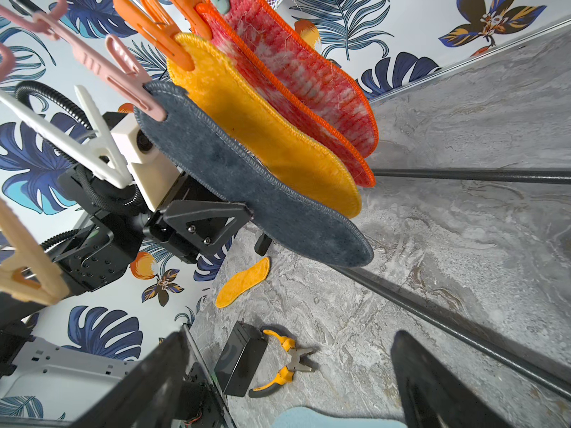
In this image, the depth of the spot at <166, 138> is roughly 14.7 centimeters.
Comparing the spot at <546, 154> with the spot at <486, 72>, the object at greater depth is the spot at <486, 72>.
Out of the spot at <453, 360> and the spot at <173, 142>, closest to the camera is the spot at <173, 142>.
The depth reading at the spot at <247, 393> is 46.3 centimeters.
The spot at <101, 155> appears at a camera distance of 17.0 centimeters.
